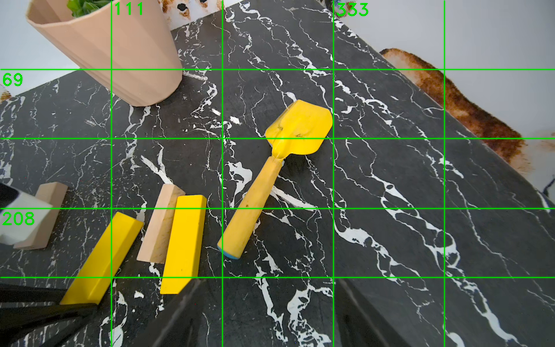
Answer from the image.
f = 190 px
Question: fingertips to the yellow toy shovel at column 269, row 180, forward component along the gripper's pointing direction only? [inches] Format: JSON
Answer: {"value_in": 4.5}

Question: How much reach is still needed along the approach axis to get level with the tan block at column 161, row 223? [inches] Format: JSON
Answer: {"value_in": 3.7}

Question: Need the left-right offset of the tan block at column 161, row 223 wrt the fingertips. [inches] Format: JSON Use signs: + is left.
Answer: {"left_in": 4.4}

